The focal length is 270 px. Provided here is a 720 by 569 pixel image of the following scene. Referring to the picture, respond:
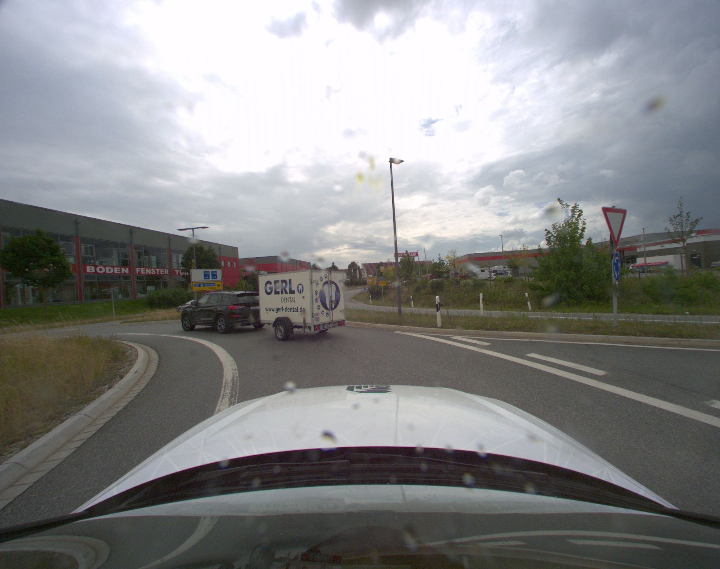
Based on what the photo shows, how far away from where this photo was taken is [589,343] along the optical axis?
5.95 m

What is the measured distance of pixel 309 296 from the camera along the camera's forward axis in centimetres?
773

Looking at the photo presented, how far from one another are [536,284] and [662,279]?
239 inches

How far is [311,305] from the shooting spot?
7.69 meters

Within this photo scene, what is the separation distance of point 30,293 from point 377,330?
42.6 meters

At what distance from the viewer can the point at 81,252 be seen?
1319 inches

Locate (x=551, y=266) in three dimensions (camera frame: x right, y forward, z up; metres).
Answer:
(12.23, 17.65, 1.03)

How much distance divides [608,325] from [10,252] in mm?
40500

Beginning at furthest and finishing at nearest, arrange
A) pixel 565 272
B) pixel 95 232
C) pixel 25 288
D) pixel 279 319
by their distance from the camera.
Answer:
pixel 95 232 > pixel 25 288 > pixel 565 272 > pixel 279 319

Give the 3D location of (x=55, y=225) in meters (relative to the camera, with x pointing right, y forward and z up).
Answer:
(-35.70, 31.07, 6.50)

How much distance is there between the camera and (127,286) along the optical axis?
39743 millimetres

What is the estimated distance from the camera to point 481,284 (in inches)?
972

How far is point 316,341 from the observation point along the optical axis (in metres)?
7.62

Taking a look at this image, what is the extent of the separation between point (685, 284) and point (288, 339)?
1932cm

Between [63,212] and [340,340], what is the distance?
43564mm

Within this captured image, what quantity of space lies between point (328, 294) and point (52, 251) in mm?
33921

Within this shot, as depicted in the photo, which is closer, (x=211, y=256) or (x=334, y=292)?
(x=334, y=292)

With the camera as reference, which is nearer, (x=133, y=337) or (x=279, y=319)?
(x=279, y=319)

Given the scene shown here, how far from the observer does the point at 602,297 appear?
15858mm

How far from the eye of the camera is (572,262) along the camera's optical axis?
16920 mm

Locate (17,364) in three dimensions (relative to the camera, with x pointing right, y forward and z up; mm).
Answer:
(-7151, 5547, -1652)

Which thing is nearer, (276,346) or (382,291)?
(276,346)

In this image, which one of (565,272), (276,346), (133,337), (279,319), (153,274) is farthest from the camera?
(153,274)
